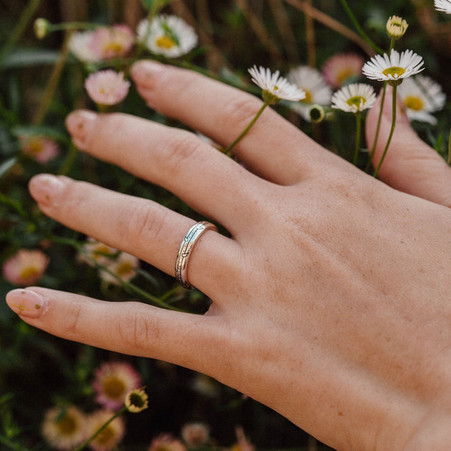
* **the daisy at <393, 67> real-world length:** 0.7 inches.
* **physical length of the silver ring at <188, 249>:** 0.8 inches.
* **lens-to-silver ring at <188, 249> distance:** 8.2 inches.
